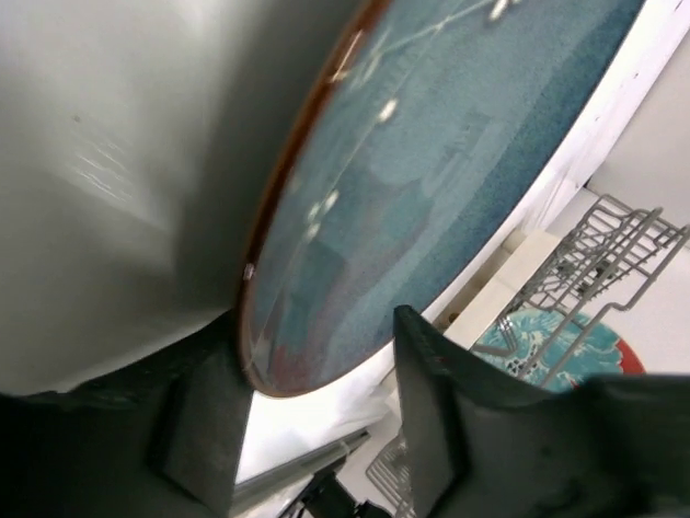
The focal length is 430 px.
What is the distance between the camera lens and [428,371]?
0.086 m

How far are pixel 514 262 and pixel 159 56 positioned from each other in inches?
19.40

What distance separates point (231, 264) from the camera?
0.124m

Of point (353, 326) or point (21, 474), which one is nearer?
point (21, 474)

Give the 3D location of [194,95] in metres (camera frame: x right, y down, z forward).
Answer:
(-0.028, -0.030, 0.079)

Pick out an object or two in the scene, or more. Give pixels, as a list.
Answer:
- teal plate (451, 182)

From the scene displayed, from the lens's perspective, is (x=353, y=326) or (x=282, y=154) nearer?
(x=282, y=154)

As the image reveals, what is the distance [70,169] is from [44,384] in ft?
0.189

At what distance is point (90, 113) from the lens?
0.067 m

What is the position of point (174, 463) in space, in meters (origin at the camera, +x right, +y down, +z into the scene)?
(-0.029, 0.035, 0.073)

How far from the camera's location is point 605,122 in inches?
20.48

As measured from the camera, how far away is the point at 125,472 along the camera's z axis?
6.1 cm

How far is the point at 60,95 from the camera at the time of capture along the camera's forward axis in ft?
0.204

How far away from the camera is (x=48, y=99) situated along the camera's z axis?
6.1cm

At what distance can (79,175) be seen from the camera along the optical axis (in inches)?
2.83

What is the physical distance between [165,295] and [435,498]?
0.257ft

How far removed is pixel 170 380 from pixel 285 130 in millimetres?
62

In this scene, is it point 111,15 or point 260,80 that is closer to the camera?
point 111,15
